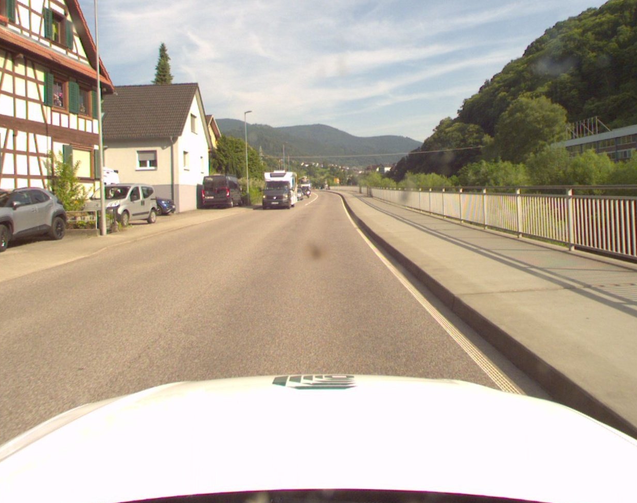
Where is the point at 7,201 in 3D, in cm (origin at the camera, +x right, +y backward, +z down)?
(-907, -1420, -144)

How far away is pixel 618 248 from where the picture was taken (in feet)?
26.0

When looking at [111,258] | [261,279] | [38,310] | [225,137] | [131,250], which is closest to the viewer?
[38,310]

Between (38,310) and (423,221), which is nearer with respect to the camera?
(38,310)

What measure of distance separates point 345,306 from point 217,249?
693cm

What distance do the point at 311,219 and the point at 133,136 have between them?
1439cm

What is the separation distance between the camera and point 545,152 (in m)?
68.5

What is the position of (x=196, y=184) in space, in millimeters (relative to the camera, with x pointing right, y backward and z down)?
(-9040, -36247, -4958)

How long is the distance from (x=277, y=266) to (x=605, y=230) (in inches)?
227

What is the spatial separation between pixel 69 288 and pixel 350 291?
450 centimetres

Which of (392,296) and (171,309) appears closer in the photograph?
(171,309)

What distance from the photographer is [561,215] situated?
971 cm

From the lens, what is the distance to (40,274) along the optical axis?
9340mm

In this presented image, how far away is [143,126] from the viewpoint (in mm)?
31810

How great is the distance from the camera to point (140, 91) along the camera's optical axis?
114ft

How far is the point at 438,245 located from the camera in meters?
11.2

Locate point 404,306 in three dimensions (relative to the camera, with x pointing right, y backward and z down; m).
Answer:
(1.08, -6.60, 0.68)

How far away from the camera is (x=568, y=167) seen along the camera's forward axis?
220 feet

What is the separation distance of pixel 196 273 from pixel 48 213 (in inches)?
291

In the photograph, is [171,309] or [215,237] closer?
[171,309]

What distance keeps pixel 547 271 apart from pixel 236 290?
15.3 ft

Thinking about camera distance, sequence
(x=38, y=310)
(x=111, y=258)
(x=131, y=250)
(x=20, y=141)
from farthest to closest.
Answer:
(x=20, y=141)
(x=131, y=250)
(x=111, y=258)
(x=38, y=310)

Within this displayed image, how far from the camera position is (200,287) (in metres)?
7.96
